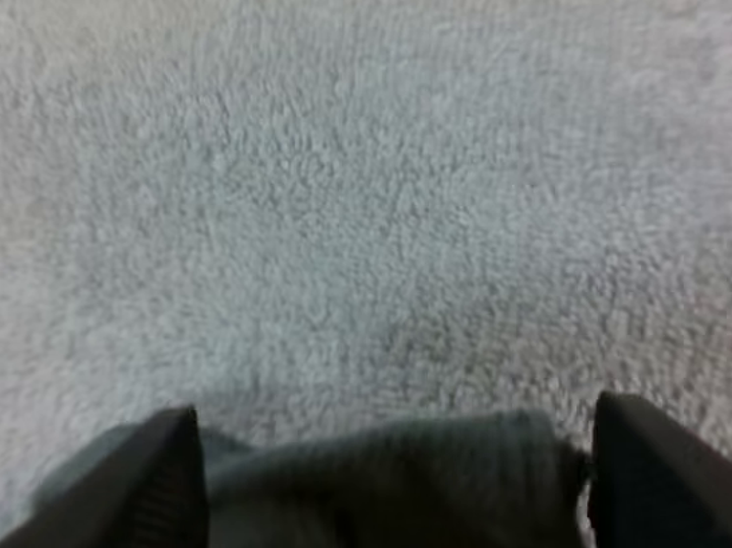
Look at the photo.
Is the surface at (128, 174) more than 8 centimetres from where the picture was taken? True or false?
True
Is the surface at (609, 36) more than 24 centimetres from where the picture was taken? True or false?
False
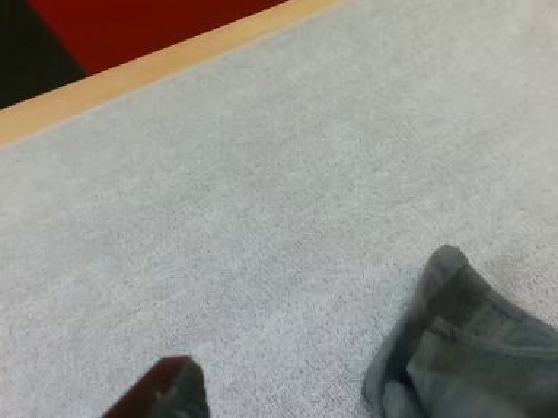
Is the surface at (194, 178) more than 27 centimetres from where the picture was taken? True or false?
True
Is the surface at (498, 168) more than 100 centimetres from where the picture was taken? True or false?
False
